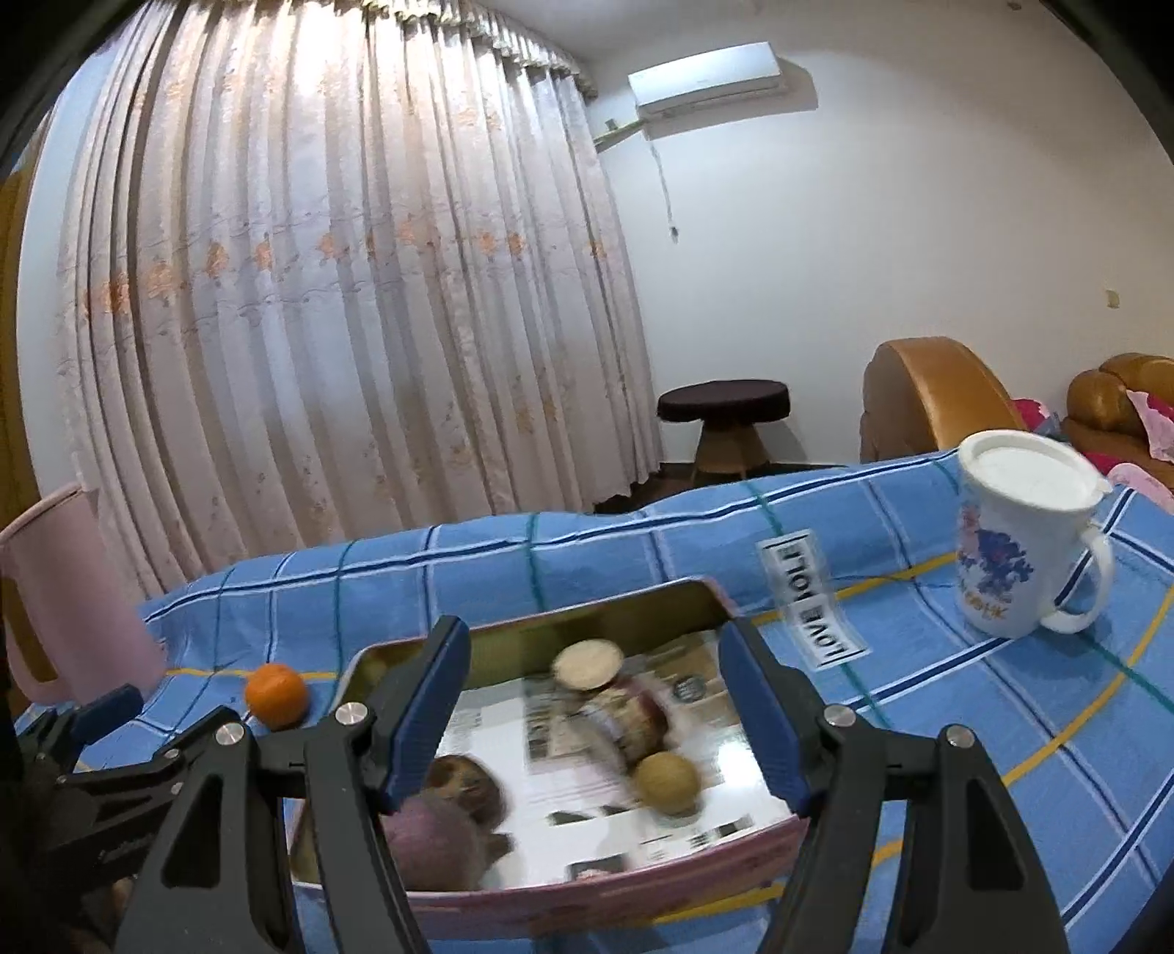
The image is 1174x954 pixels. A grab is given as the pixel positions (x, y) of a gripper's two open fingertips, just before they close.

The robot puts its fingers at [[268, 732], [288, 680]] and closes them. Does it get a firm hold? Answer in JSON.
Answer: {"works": true}

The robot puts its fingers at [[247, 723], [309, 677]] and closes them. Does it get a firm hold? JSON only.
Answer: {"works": true}

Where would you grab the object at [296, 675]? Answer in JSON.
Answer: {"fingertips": [[244, 720], [318, 683]]}

